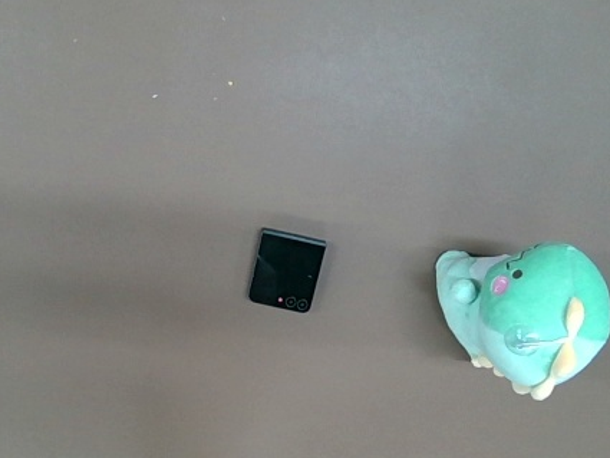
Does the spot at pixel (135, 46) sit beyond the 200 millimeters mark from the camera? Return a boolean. True
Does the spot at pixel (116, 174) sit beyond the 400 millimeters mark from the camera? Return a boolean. True
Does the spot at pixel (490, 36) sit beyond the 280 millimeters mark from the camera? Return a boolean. True
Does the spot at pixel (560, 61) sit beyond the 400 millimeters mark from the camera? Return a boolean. True
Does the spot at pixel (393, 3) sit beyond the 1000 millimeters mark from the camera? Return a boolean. False
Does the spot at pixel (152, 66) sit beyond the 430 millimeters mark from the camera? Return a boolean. True
